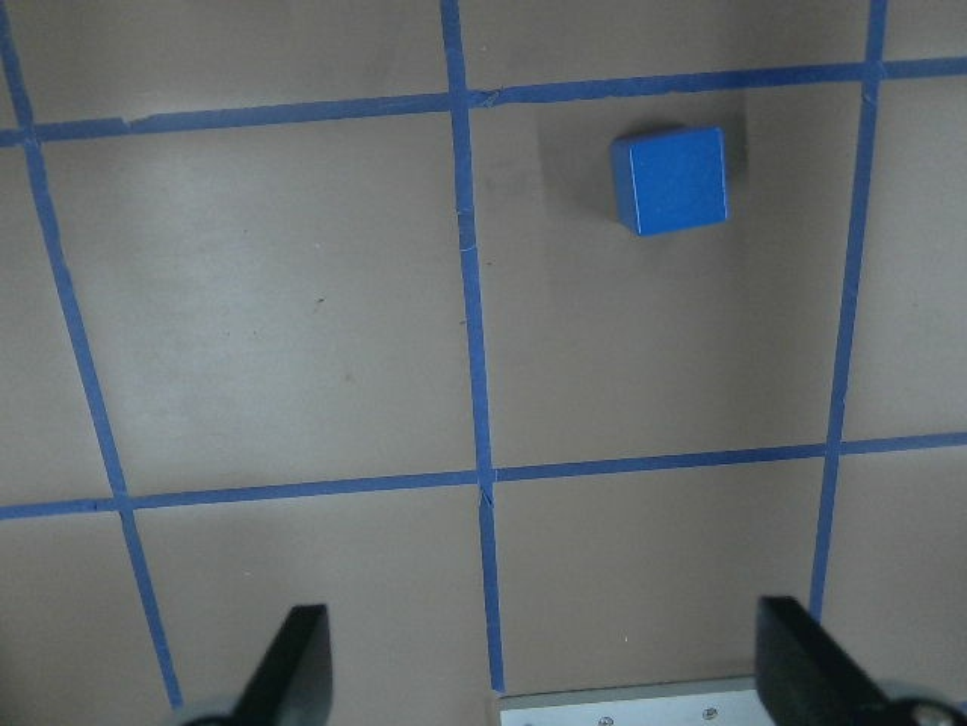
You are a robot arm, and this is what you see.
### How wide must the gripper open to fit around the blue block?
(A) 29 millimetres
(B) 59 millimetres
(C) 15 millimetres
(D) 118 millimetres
B

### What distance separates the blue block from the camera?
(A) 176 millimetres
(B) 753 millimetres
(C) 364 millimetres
C

